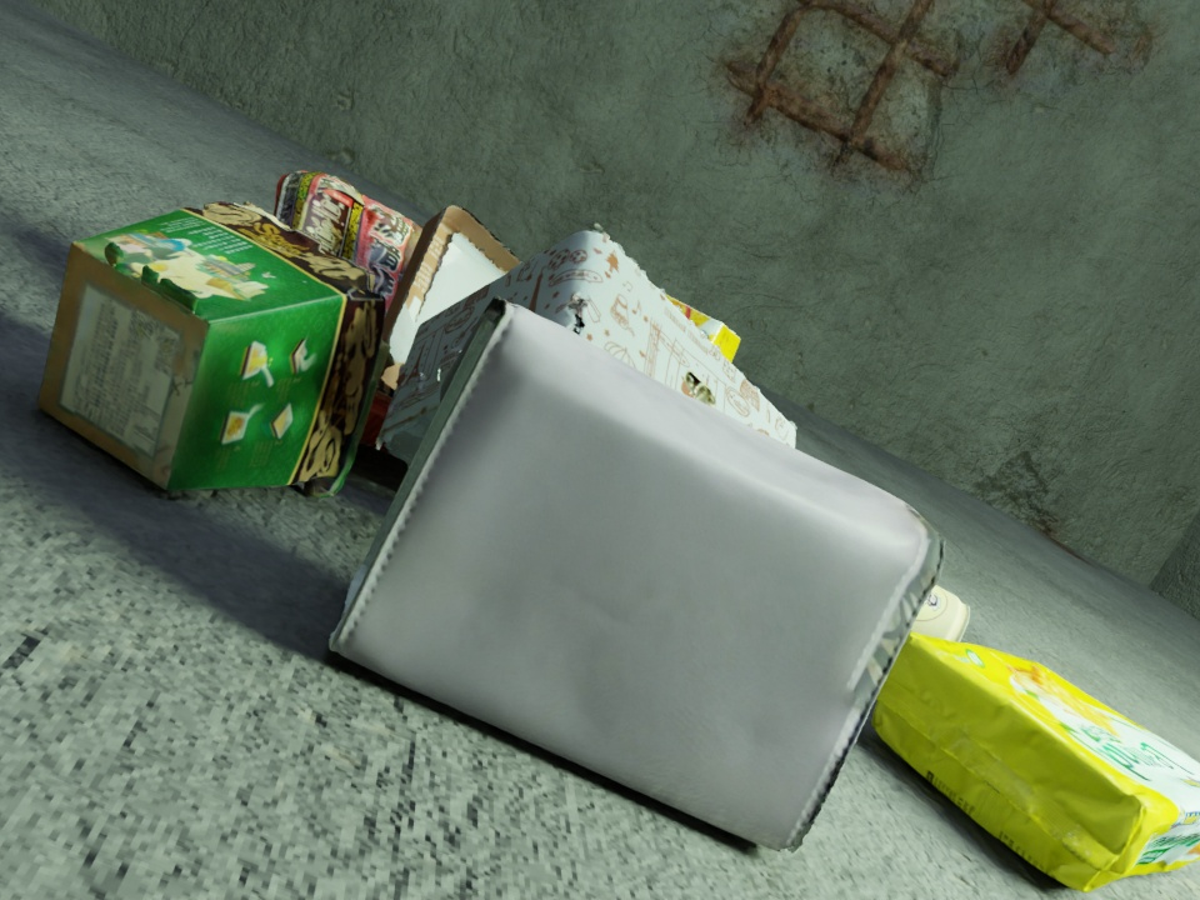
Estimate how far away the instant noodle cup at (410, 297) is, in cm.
69.2
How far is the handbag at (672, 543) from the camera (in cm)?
45.0
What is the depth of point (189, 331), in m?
0.459
